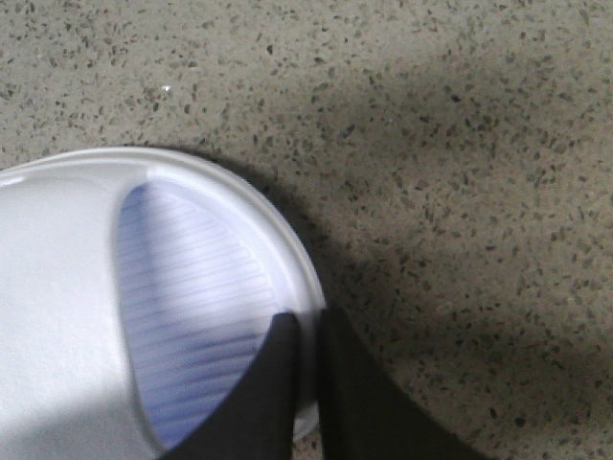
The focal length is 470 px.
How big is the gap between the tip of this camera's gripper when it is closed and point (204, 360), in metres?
0.035

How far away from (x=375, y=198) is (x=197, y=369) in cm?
7.3

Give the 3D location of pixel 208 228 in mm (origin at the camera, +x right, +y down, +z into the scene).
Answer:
(-30, 2, 136)

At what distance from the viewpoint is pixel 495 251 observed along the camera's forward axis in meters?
0.143

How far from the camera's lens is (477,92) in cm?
14.9

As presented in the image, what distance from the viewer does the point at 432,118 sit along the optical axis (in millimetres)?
149

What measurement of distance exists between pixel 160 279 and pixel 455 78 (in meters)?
0.110

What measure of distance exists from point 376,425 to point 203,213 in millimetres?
85

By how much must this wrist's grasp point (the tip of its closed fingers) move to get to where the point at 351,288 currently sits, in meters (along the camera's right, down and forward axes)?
(0.012, -0.010, 0.028)

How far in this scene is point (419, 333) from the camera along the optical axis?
0.143 meters

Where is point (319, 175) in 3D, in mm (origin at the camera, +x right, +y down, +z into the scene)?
(3, -14, 150)

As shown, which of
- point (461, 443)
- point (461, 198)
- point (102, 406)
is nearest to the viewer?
point (461, 443)

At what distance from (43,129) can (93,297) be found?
6.6 centimetres

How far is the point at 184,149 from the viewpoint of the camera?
15.4cm

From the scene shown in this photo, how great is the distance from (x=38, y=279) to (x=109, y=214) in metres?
0.027

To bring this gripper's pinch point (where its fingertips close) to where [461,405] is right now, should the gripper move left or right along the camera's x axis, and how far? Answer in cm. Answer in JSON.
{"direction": "right", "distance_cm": 4.4}

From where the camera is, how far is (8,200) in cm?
13.9

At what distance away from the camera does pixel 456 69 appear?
150mm

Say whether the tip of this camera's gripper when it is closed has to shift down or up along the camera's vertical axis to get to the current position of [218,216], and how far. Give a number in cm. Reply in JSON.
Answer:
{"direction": "up", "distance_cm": 3.3}

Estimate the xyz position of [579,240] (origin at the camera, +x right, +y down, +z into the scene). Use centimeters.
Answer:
(8.1, 0.6, 14.2)

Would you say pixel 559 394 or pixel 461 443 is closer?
pixel 461 443

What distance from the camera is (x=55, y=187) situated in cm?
13.8

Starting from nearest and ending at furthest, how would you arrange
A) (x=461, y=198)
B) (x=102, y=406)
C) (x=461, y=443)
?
(x=461, y=443) → (x=102, y=406) → (x=461, y=198)

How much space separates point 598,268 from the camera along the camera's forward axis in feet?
0.461

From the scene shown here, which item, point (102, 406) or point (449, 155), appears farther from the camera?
point (449, 155)

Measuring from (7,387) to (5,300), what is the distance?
0.024m

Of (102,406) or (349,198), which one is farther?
(349,198)
